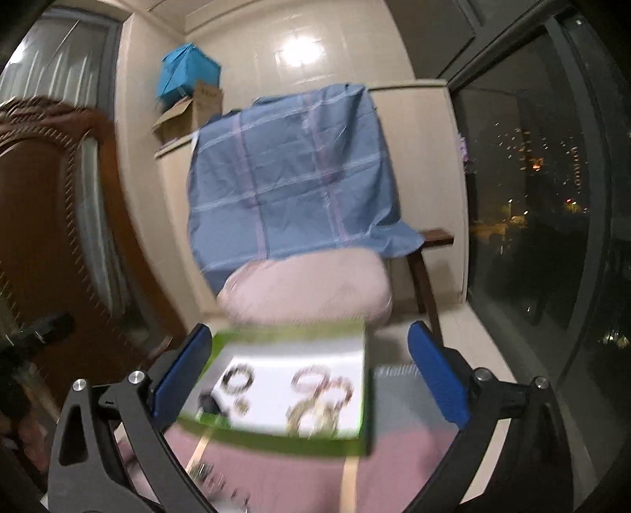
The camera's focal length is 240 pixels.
What's the depth to the point at (304, 163)?
Answer:
Looks like 38.4 in.
Tell me how far into the scene the tray near (275, 439) sits, measured from the camera.
Answer:
Its depth is about 7.5 in.
Find the depth of the point at (202, 336).
Answer:
The point at (202, 336) sits about 3.8 in away.
Is the point at (230, 315) further away from the camera than the point at (327, 197)? Reply YES or NO.
Answer:
NO
Tell me the distance from the camera to the point at (292, 53).
Answer:
Maybe 46.1 in.
What's the camera depth reading for the point at (134, 211)?
Answer:
Looks like 39.2 in.
